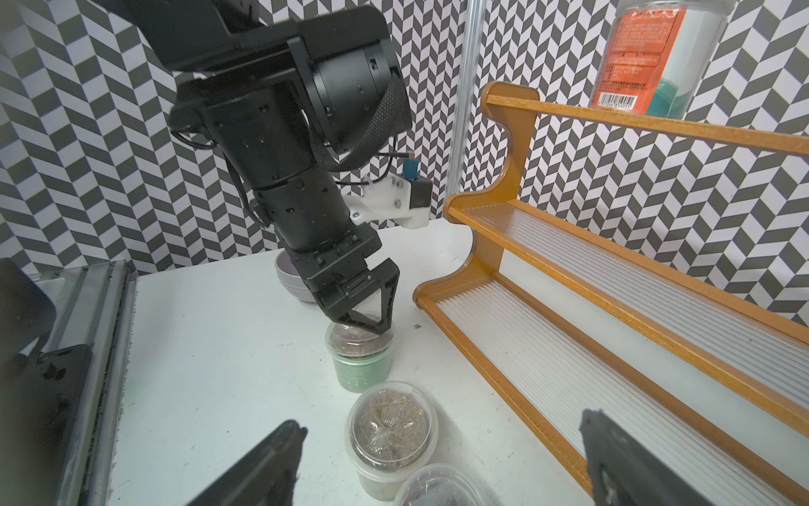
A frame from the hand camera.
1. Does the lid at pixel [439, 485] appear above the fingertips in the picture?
no
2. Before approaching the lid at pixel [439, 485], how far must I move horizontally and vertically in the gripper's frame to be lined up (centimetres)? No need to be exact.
1 to the right, 14 down
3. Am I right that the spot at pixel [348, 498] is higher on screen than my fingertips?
no
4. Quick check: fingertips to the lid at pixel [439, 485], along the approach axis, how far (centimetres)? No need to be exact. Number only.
6
